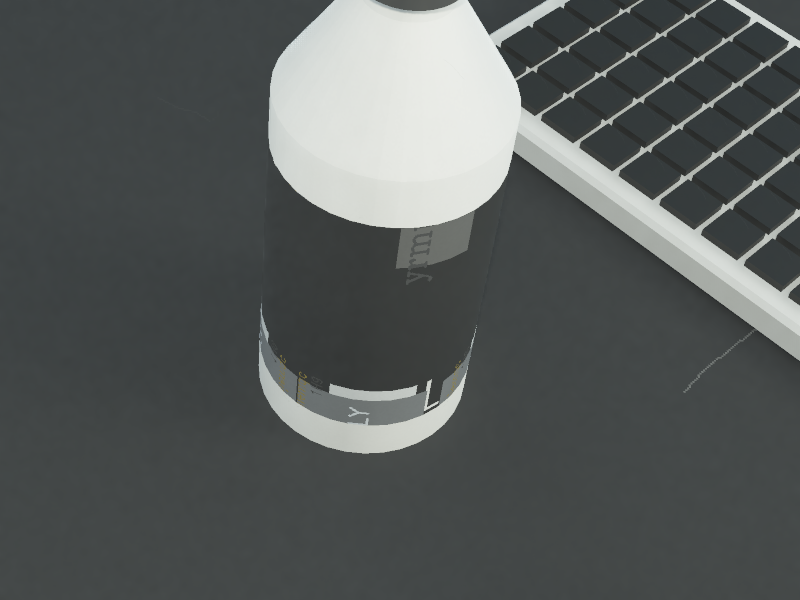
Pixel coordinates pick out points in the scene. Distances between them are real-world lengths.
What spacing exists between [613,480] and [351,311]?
0.111 meters

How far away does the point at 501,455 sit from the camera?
0.484m

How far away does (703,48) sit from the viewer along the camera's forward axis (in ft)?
1.971

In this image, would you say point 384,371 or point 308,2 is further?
point 308,2

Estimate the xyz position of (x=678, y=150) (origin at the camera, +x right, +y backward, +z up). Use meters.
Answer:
(0.102, -0.560, 0.055)

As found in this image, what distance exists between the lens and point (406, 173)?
1.273 ft

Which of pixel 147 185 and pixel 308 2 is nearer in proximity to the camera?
pixel 147 185

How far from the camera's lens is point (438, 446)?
48.4 centimetres

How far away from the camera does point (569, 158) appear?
1.826 ft

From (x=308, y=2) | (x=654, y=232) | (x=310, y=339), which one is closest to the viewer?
(x=310, y=339)

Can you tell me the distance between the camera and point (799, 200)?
1.802 feet

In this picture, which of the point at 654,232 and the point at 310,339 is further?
the point at 654,232

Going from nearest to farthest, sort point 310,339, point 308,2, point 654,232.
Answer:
point 310,339
point 654,232
point 308,2

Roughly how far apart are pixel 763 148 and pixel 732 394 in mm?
107

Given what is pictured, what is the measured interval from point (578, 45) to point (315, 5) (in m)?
0.110

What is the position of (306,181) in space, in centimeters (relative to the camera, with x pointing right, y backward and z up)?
(-2.5, -40.1, 3.1)

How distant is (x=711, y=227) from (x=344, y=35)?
0.200 m

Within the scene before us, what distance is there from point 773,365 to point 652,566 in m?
0.096

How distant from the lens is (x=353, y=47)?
15.04 inches

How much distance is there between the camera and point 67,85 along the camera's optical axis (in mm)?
577

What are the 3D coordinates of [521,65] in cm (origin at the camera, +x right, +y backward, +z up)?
(4.7, -58.3, 9.0)

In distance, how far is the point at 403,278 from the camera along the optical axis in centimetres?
41.7

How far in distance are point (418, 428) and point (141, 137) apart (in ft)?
0.543
